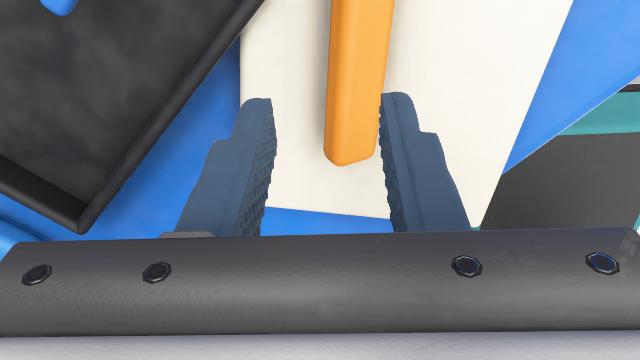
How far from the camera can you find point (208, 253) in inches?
3.02

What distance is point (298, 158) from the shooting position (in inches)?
13.13

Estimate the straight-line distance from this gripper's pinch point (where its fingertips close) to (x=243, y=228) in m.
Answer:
0.066

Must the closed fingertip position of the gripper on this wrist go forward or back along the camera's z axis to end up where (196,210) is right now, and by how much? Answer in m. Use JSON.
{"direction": "back", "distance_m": 0.056}

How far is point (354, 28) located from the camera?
24.2cm

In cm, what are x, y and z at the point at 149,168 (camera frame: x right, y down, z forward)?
(-14.3, -1.0, 37.4)

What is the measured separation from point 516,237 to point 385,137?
65mm

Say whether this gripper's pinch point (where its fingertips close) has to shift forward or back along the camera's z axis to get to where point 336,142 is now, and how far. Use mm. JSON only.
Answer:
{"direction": "forward", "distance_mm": 122}

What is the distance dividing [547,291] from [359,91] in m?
0.213

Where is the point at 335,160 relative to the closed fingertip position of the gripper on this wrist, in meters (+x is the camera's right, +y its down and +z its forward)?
(0.008, 0.009, 0.130)

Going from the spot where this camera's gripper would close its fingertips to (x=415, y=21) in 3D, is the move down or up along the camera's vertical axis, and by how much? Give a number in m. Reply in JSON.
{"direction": "up", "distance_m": 0.075}

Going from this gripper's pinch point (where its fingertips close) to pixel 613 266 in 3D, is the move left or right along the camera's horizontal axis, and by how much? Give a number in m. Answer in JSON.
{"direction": "right", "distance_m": 0.043}

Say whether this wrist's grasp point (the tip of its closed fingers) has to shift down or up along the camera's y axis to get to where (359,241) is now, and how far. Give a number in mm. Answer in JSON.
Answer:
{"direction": "down", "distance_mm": 33}

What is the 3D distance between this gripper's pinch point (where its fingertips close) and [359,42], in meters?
0.103

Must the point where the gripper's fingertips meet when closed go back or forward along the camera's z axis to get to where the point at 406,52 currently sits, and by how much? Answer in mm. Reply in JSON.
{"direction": "forward", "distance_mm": 122}

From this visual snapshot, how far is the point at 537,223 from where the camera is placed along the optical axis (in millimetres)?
1012

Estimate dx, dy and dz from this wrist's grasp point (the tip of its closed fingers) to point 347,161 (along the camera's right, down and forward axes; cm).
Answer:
(1.6, 1.0, 13.1)

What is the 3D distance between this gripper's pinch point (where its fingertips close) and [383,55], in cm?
11.7

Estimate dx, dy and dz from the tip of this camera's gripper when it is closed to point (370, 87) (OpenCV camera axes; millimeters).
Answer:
(28, -34, 107)
